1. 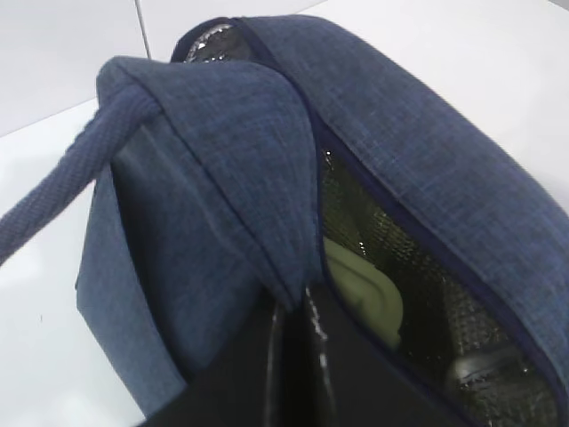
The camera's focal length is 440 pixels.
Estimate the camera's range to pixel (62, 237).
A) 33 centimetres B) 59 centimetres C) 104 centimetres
A
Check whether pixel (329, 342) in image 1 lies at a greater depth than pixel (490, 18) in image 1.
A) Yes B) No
B
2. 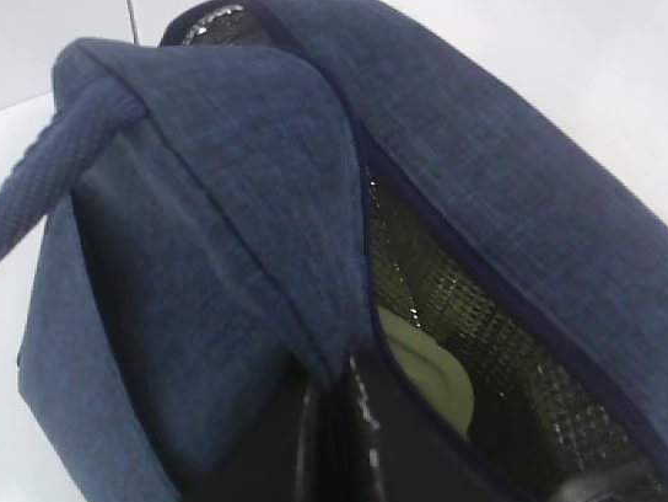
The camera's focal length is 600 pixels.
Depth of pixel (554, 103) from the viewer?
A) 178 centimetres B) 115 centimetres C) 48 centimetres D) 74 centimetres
C
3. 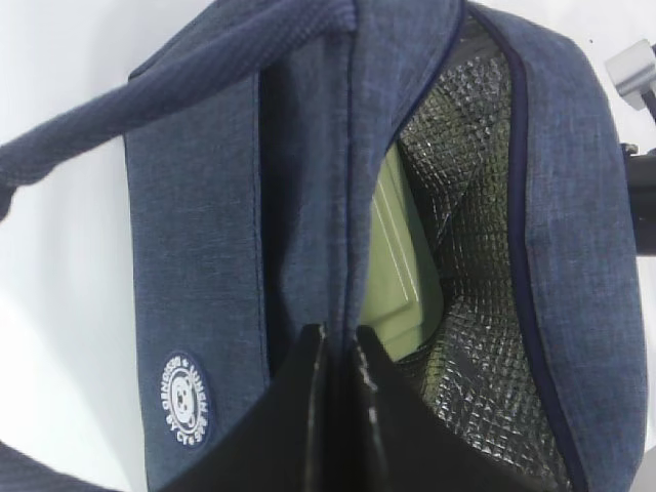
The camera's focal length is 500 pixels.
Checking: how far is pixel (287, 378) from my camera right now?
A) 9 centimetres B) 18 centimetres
A
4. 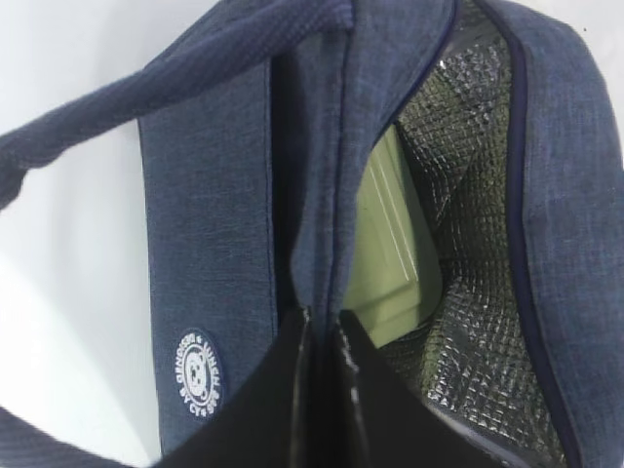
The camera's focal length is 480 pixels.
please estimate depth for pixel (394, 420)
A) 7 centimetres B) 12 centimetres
A
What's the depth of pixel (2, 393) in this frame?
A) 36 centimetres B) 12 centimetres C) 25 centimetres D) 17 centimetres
C
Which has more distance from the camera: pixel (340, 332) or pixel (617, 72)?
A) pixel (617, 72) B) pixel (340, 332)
A
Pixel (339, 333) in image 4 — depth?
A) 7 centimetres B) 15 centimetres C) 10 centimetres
C
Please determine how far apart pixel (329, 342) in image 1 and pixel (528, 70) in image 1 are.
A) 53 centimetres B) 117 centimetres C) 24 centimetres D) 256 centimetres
A
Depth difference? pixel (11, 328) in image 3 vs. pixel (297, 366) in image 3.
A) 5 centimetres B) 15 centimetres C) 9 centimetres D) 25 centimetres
B
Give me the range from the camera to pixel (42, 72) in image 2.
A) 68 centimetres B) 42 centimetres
B
